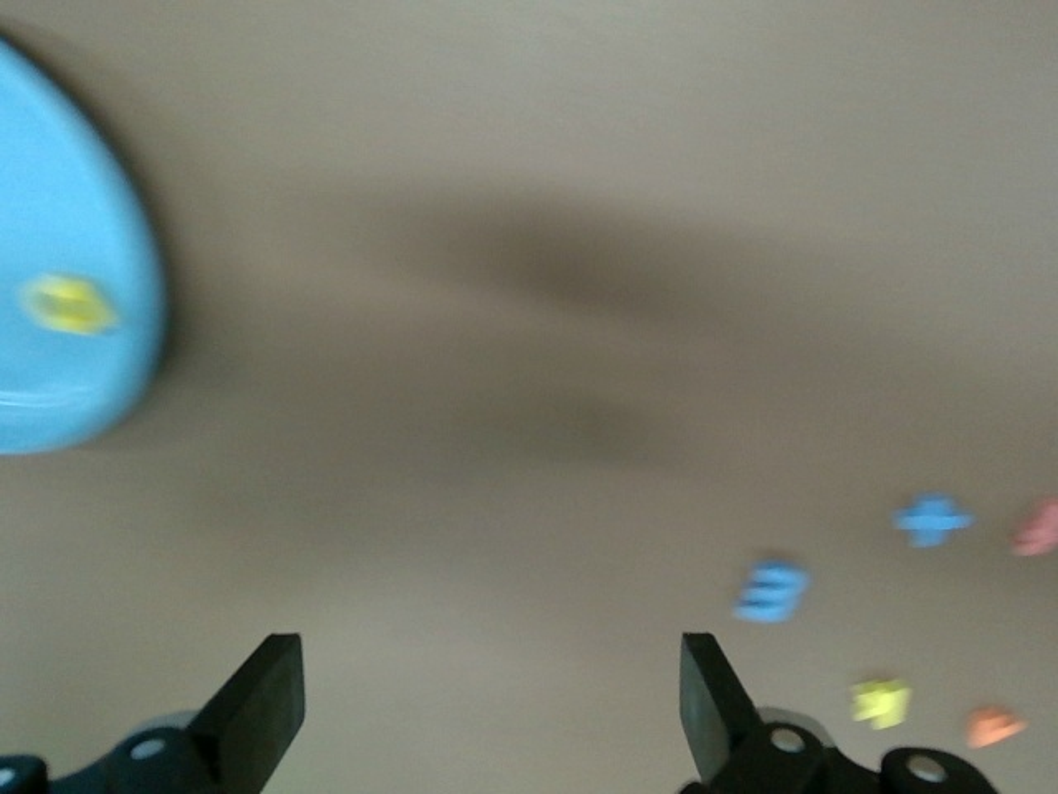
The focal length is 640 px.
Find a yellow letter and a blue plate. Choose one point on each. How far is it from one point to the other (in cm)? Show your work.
Yellow letter: at (65, 306), depth ≈ 28.6 cm
Blue plate: at (65, 248), depth ≈ 27.9 cm
Difference in the image plane ≈ 2.5 cm
Depth difference = 28.6 − 27.9 = 0.7 cm
Distance = √(difference in the image plane² + depth difference²) = √(2.5² + 0.7²) = 2.6 cm
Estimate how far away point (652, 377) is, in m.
0.303
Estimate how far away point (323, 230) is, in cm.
27.9
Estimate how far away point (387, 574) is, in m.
0.362
